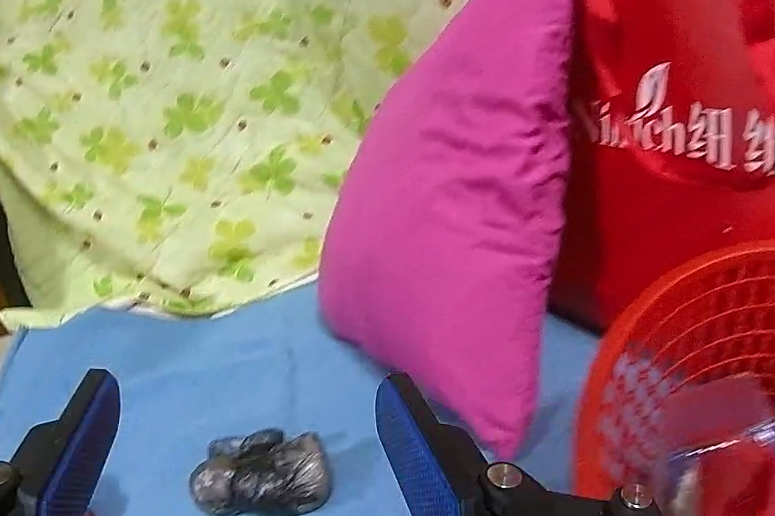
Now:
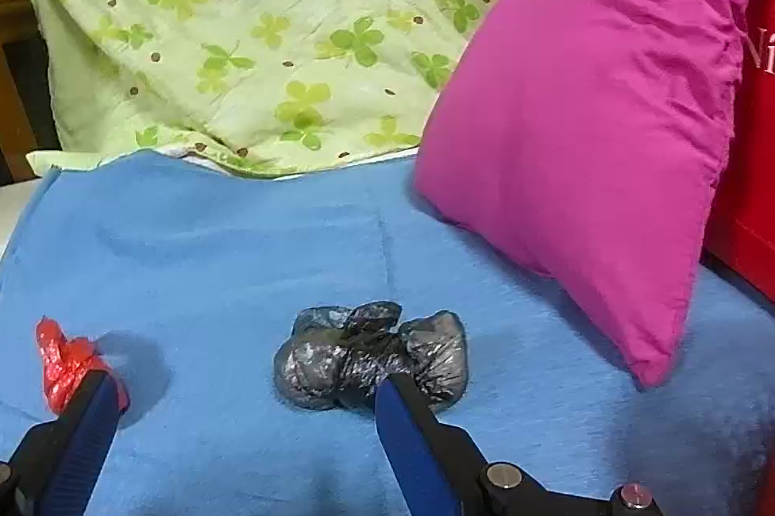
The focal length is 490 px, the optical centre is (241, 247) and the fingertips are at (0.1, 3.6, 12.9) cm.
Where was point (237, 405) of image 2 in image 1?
out of view
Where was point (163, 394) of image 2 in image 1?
[120, 514]
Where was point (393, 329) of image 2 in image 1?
[270, 451]
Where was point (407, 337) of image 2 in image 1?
[277, 457]
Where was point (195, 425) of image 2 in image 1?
out of view
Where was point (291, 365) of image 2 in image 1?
[197, 486]
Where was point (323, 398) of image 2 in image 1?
[226, 508]
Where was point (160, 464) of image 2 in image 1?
out of view
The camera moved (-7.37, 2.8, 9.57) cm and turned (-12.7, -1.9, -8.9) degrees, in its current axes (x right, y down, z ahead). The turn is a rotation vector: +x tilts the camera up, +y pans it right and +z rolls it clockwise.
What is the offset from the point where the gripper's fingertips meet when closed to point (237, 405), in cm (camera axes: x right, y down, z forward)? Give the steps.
In image 1: out of view, so can't triangulate
Depth by eye ≈ 32.8 cm
Right of the camera ≈ -0.3 cm
Down from the camera ≈ 10.9 cm
Offset = (right, down, depth) - fingertips = (-0.3, 10.9, 32.8) - (0.1, 3.6, 12.9) = (-0.4, 7.3, 19.9) cm
Would the fingertips close on that exact spot? no
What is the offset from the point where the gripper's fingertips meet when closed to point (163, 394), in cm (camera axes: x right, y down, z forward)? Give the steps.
In image 1: (120, 514)
Lens distortion: too large to triangulate
Depth by eye ≈ 36.4 cm
Right of the camera ≈ -6.1 cm
Down from the camera ≈ 11.3 cm
Offset = (right, down, depth) - fingertips = (-6.1, 11.3, 36.4) - (0.1, 3.6, 12.9) = (-6.2, 7.7, 23.5) cm
Would the fingertips close on that exact spot? no
